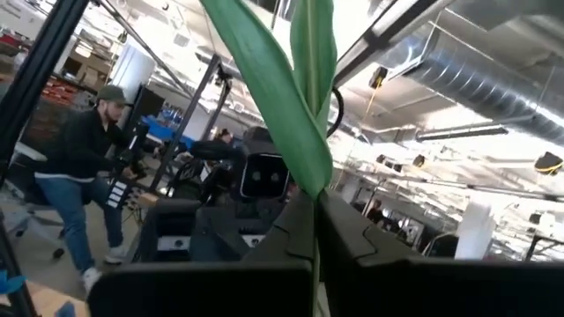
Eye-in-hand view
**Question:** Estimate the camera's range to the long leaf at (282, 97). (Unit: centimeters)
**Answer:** 9.8

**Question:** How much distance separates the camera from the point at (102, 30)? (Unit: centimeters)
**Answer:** 504.1

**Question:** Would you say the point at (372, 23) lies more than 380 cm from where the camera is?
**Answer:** no

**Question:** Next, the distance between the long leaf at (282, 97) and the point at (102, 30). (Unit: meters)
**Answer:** 6.290

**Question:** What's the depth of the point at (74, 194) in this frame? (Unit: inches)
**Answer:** 79.6

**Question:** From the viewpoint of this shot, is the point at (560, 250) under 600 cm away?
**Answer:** yes

